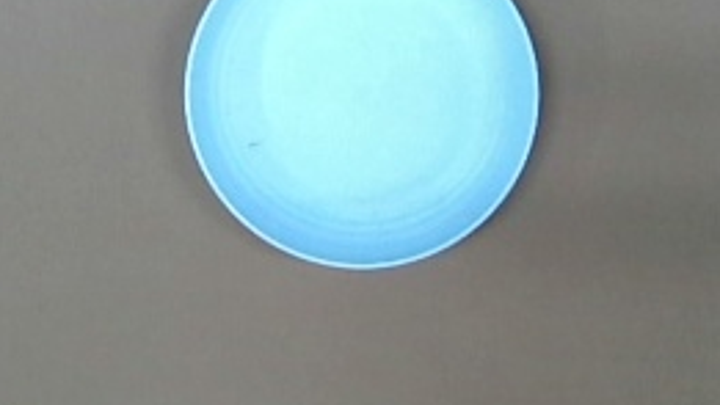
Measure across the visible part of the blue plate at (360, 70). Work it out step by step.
Real span ~ 19.8 cm
Edge pixels: (186, 95), (539, 95)
Span in pixels = 539 - 186 = 353 px
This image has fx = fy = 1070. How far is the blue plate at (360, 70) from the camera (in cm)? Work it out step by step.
Depth = focal length * real span / span in pixels = 1070 * 19.8 / 353 = 60.0 cm
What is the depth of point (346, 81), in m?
0.616
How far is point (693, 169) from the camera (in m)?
0.630
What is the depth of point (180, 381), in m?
0.648
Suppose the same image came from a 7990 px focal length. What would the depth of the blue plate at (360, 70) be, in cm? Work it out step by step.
Depth = focal length * real span / span in pixels = 7990 * 19.8 / 353 = 448.2 cm
